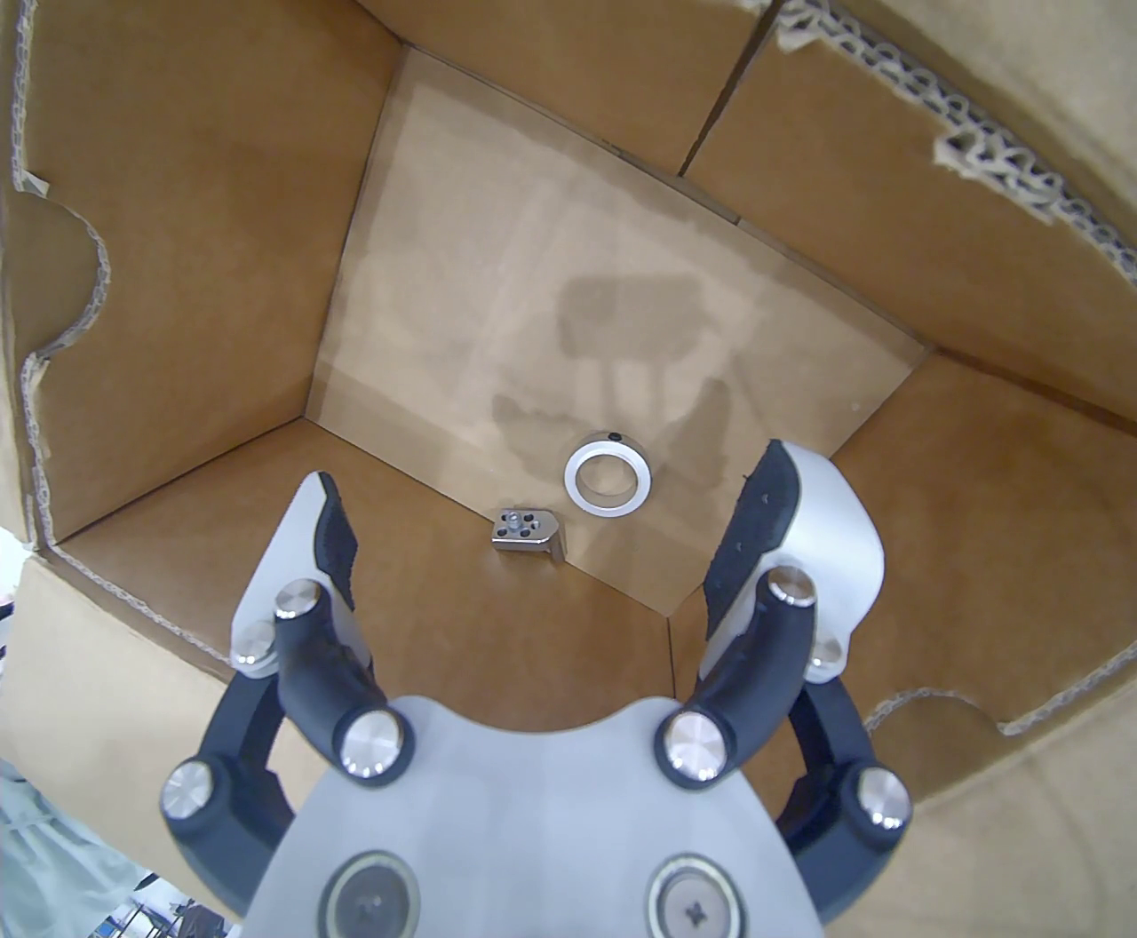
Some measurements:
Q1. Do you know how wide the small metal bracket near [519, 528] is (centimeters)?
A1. 2.7 cm.

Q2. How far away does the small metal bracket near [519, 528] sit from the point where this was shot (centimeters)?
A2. 26.8 cm.

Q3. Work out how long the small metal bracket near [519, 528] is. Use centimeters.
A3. 4.4 cm.

